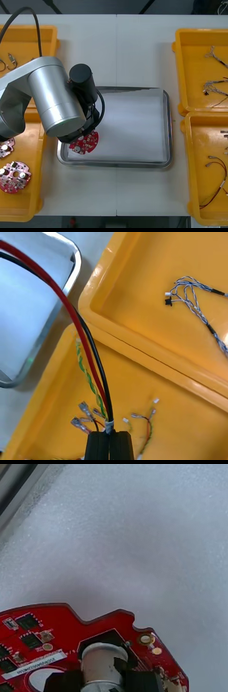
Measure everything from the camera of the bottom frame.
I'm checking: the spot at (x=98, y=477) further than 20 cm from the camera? No.
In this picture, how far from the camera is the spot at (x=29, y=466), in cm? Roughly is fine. 12
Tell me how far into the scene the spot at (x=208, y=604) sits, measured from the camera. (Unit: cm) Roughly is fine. 16
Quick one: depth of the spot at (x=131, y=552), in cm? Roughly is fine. 15
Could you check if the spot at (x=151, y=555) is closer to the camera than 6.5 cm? No.
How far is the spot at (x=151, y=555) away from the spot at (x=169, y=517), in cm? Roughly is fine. 2
